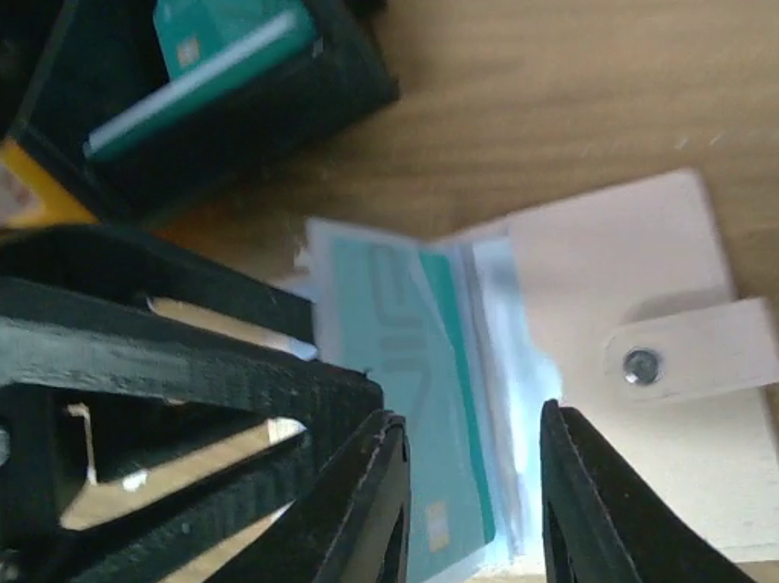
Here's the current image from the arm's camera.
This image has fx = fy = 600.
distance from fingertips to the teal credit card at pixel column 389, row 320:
2.8 inches.
